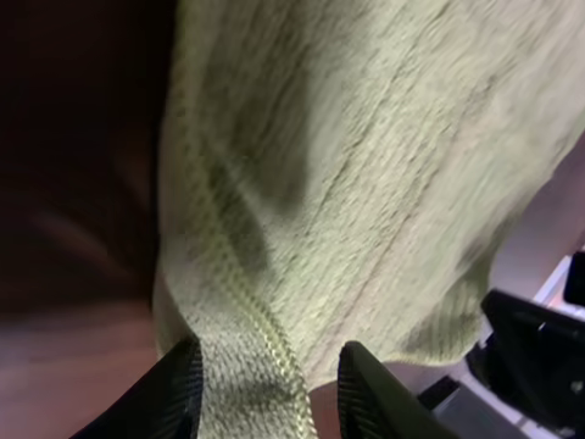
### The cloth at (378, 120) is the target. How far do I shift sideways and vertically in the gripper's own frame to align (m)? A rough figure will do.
You'd move 0.04 m right and 0.05 m up.

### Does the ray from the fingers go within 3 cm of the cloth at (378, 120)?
Nope

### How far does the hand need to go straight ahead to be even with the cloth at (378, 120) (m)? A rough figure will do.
About 0.05 m, forward only.

